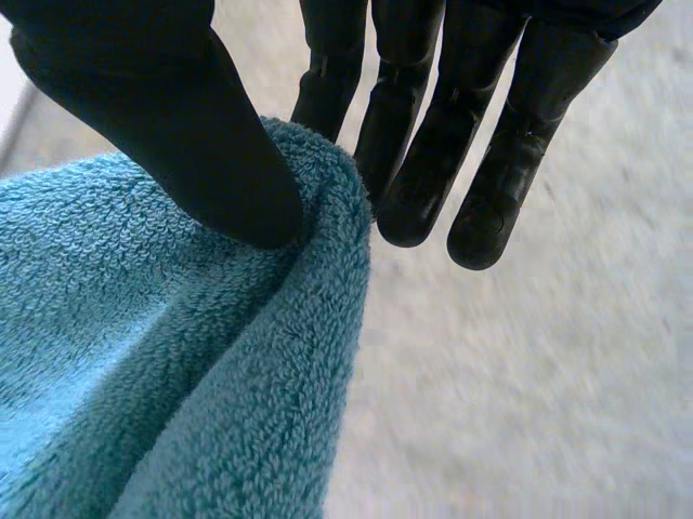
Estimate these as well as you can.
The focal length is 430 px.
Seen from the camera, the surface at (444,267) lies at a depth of 645 mm.
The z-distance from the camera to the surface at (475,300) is 632 mm.
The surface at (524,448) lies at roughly 599 mm from the camera.
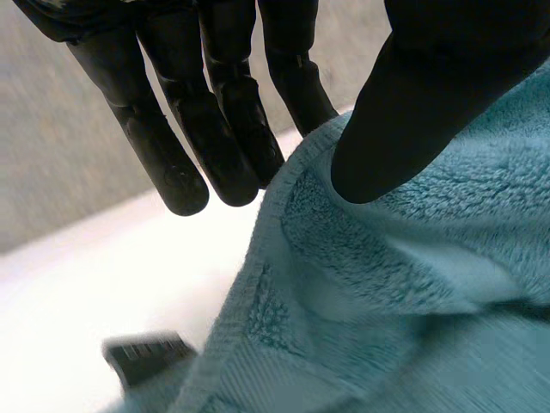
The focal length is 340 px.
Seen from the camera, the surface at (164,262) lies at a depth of 339 mm.
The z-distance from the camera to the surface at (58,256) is 452 mm.
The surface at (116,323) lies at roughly 270 mm from the camera.
